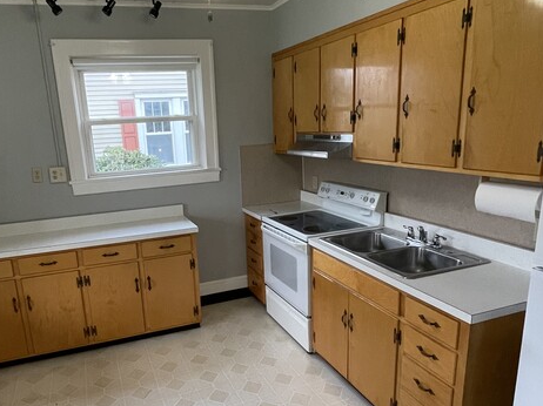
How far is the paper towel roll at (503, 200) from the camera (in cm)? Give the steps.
Endpoints: (474, 195), (540, 206)
Real size ≈ 28.4 cm
Size in the image = sqrt((540 - 474)^2 + (206 - 195)^2) = 67 px
Focal length ≈ 410 px
Distance from the camera = focal length * real size / size in the image = 410 * 28.4 / 67 = 173.8 cm
